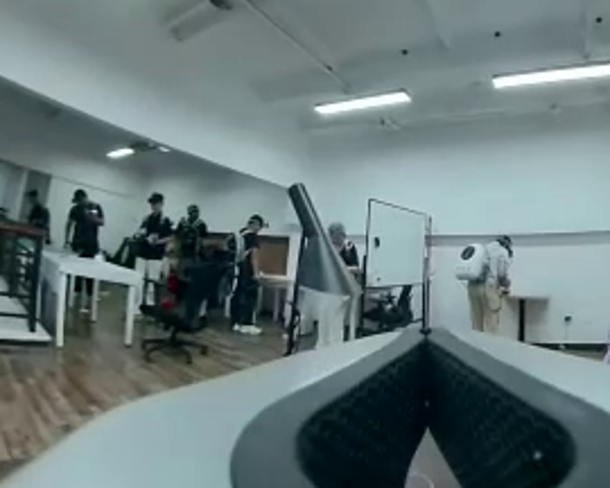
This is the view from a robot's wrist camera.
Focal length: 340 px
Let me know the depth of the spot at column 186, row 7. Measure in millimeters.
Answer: Around 3310mm
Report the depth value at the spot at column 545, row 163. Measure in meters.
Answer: Around 3.36m
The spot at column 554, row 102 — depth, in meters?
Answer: Around 3.03m
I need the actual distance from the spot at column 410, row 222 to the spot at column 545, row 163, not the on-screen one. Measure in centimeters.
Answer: Around 188cm
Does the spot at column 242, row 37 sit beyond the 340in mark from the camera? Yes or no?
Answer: No
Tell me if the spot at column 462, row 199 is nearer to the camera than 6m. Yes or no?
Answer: Yes
